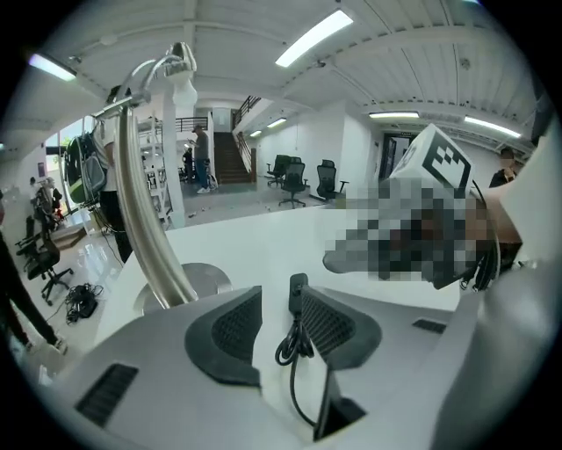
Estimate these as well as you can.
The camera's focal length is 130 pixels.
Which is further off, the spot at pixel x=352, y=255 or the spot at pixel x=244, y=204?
the spot at pixel x=244, y=204
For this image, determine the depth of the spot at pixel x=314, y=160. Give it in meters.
3.51 metres
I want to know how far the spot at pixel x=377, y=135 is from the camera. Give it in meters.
3.30 metres
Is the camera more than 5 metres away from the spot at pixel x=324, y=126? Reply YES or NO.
NO
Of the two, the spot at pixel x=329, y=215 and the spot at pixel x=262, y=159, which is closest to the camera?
the spot at pixel x=329, y=215
